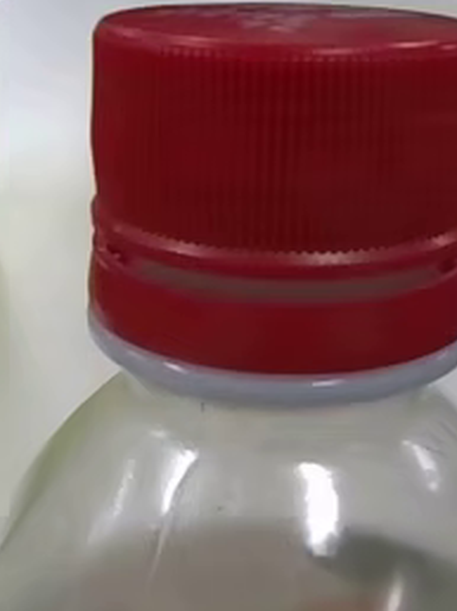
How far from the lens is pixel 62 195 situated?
20.07 inches

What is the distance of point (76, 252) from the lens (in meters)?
0.465

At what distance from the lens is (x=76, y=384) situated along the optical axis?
1.269ft

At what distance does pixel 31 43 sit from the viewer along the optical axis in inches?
26.59

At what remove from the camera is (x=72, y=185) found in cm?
51.7

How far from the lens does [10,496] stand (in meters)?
0.337
